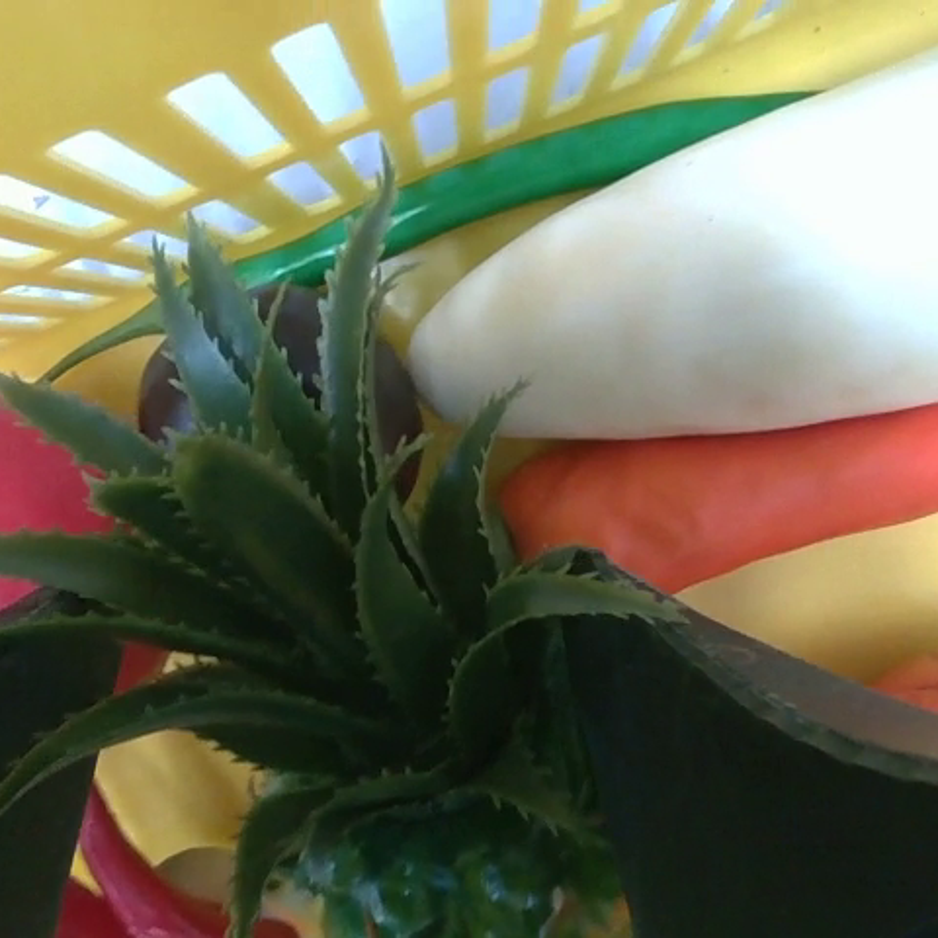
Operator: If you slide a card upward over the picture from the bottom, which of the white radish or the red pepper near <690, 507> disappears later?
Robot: The white radish.
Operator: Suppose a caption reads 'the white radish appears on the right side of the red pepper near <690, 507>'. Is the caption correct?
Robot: Yes.
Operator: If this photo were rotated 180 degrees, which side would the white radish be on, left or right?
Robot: Left.
